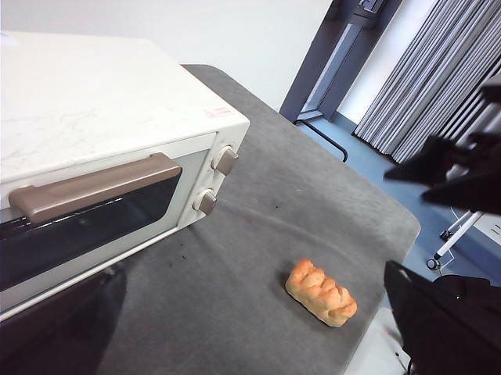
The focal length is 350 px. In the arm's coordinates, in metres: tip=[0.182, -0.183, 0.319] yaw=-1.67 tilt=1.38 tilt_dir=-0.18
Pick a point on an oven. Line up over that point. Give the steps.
Oven: pixel (102, 133)
Where the gripper would land: below the picture
Gap right in the picture ≈ -0.110 m
Gap up in the picture ≈ 0.190 m
Picture right, in the arm's axes = (cos(yaw), sin(yaw)) = (cos(-1.67), sin(-1.67)) = (-0.099, -0.995)
Picture up, in the arm's axes = (-sin(yaw), cos(yaw)) = (0.995, -0.099)
Move = gap right × picture right + gap up × picture up = -0.110 × (-0.099, -0.995) + 0.190 × (0.995, -0.099) = (0.200, 0.091) m
Target = tip + move = (0.182, -0.183) + (0.200, 0.091) = (0.382, -0.092) m
Length of the move = √(0.200² + 0.091²) = 0.220 m
Lined up before moving (within 0.02 m)? 0.220 ≥ 0.02, so no
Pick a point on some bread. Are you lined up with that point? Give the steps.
Bread: pixel (321, 293)
Where the gripper would land: below the picture
Gap right in the picture ≈ 0.196 m
Gap up in the picture ≈ 0.260 m
Picture right, in the arm's axes = (cos(yaw), sin(yaw)) = (cos(-1.67), sin(-1.67)) = (-0.099, -0.995)
Picture up, in the arm's axes = (-sin(yaw), cos(yaw)) = (0.995, -0.099)
Move = gap right × picture right + gap up × picture up = 0.196 × (-0.099, -0.995) + 0.260 × (0.995, -0.099) = (0.239, -0.221) m
Target = tip + move = (0.182, -0.183) + (0.239, -0.221) = (0.421, -0.404) m
Length of the move = √(0.239² + (-0.221)²) = 0.326 m
Lined up (within 0.02 m)? 0.326 ≥ 0.02, so no
